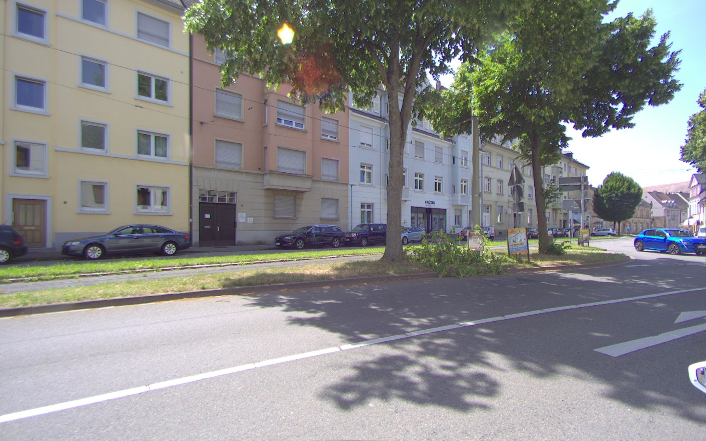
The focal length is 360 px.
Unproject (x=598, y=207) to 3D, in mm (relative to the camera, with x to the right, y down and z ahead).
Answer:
(47887, -2927, 71397)

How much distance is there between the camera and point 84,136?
20.4 meters

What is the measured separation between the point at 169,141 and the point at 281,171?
23.3ft

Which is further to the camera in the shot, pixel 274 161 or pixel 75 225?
pixel 274 161

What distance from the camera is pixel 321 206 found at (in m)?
29.0

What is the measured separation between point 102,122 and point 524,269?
820 inches

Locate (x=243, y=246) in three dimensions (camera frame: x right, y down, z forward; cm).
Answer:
(-717, 142, 2309)

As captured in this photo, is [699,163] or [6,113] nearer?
[6,113]

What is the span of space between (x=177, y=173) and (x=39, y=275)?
12.5m

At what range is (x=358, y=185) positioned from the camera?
31620mm

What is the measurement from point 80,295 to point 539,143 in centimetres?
2024

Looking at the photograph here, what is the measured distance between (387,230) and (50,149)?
17.1m

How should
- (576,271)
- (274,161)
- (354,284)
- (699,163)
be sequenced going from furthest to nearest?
(699,163) > (274,161) > (576,271) > (354,284)

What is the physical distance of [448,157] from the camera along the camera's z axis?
4189 cm

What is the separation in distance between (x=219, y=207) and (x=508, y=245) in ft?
57.9

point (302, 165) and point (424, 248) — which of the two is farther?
point (302, 165)

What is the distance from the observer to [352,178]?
3114 centimetres

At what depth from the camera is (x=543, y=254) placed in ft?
50.2

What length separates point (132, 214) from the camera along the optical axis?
1960 cm

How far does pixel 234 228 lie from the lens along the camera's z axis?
78.1 ft

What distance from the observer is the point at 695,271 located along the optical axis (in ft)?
39.1

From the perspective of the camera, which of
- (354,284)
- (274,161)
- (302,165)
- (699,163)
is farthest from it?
(699,163)

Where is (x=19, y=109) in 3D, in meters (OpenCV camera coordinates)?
(-15.39, -4.99, 16.57)
